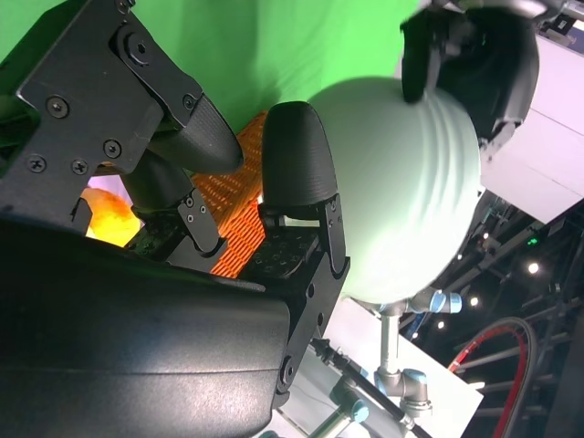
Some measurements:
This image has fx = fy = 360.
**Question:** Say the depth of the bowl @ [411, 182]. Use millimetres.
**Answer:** The camera is 234 mm from the bowl @ [411, 182].

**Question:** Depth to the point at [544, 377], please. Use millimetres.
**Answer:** 3950 mm or so.

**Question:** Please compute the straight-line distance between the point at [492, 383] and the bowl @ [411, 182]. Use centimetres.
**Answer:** My estimate is 568.2 cm.

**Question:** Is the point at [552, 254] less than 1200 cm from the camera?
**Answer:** Yes

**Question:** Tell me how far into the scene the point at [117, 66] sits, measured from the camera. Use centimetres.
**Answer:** Depth: 6.7 cm.

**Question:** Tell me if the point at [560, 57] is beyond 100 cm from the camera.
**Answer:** Yes

